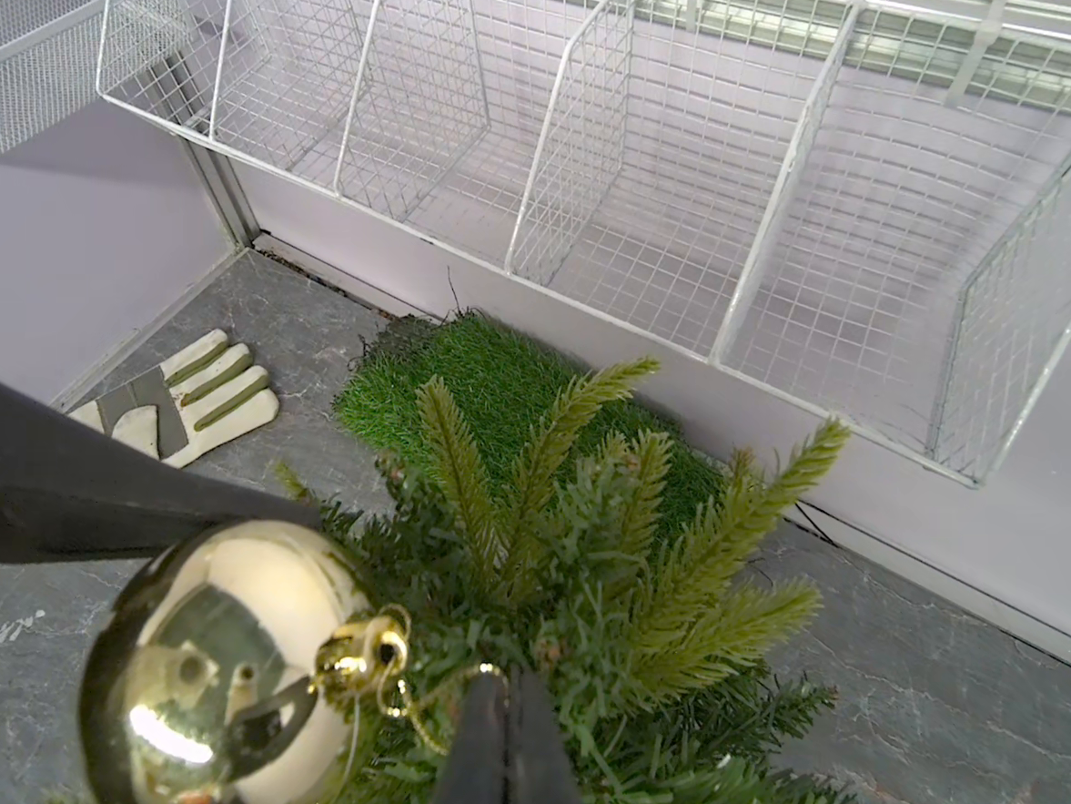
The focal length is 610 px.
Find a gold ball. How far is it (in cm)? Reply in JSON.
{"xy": [216, 737], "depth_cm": 9.9}
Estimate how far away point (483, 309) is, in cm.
63.1
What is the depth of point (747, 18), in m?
0.309
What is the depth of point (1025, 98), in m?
0.270
